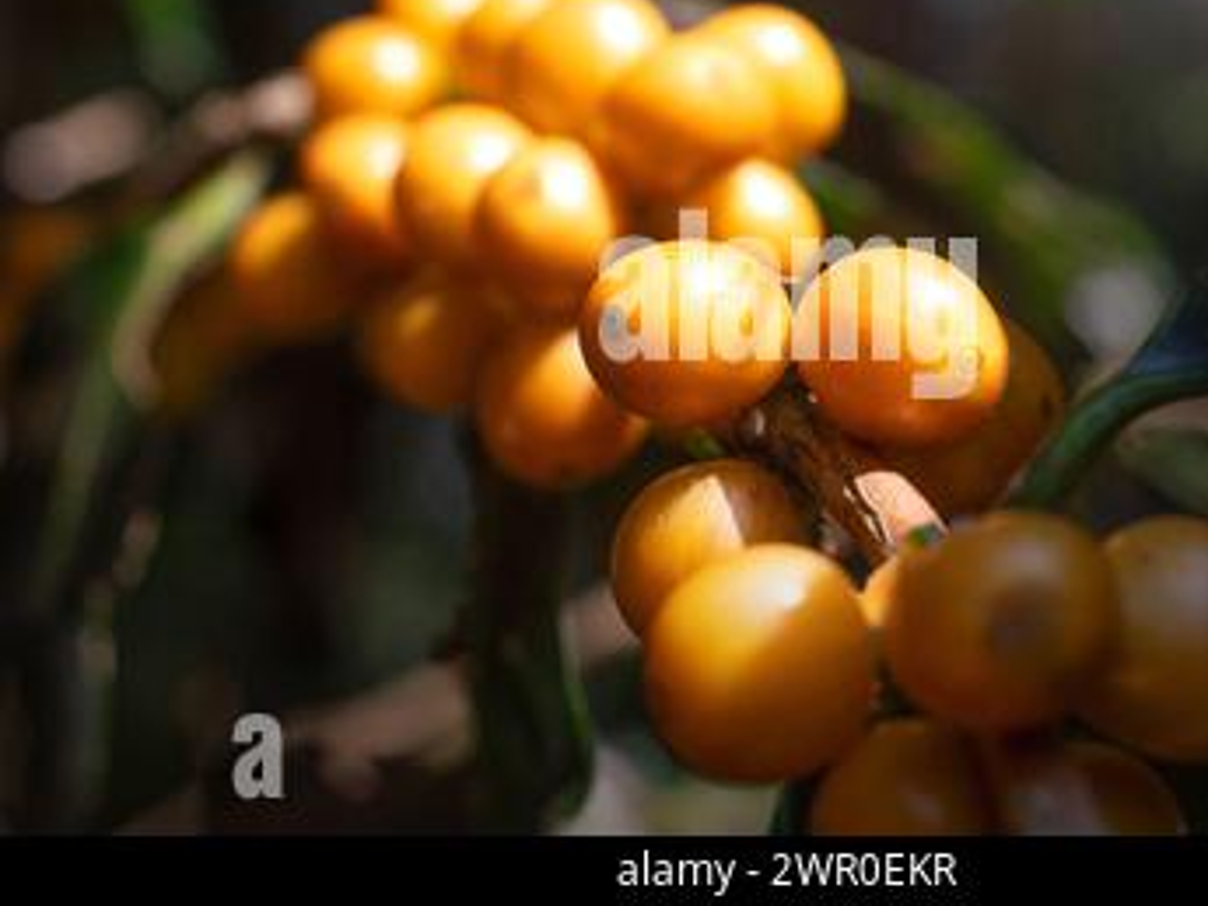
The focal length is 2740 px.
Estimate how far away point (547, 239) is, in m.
0.19
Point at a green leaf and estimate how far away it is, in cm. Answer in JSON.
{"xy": [124, 351], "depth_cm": 24.1}
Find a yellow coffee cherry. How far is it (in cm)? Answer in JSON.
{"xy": [761, 666], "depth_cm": 14.7}
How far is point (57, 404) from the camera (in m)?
0.25
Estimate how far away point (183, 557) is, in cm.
31.5
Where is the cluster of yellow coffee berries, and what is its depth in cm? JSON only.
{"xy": [698, 337], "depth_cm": 16.2}
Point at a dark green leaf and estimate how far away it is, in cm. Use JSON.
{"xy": [523, 659], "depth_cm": 21.3}
